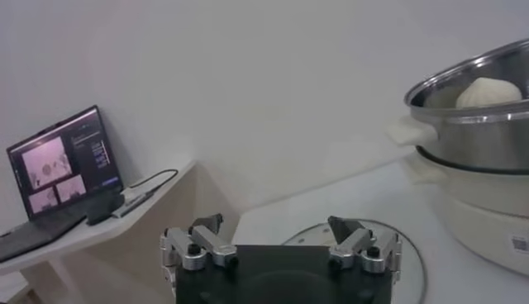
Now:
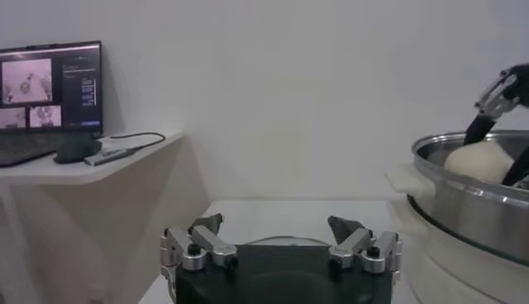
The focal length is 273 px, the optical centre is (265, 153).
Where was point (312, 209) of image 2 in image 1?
[336, 192]
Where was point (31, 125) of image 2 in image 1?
[62, 200]
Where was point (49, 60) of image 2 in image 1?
[59, 138]
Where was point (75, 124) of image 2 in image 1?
[98, 186]
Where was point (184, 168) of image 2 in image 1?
[206, 193]
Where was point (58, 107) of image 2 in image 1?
[79, 177]
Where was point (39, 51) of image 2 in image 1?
[49, 133]
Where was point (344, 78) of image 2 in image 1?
[324, 58]
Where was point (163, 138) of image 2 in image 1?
[176, 172]
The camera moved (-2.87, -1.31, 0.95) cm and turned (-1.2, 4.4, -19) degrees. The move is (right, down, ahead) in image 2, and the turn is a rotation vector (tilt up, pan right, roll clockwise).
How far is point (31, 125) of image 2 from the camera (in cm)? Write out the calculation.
Same point in image 1: (62, 200)
Lens distortion: small
Corrected for the turn = (62, 200) rotated by (1.2, -4.4, 19) degrees = (24, 121)
Parallax in x = 24 - 31 = -7 px, too small to triangulate
Estimated depth: about 75.0 cm
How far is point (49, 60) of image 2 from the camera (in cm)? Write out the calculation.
Same point in image 1: (59, 138)
Lens distortion: small
Corrected for the turn = (59, 138) rotated by (1.2, -4.4, 19) degrees = (42, 57)
Parallax in x = 42 - 49 = -7 px, too small to triangulate
Estimated depth: about 74.3 cm
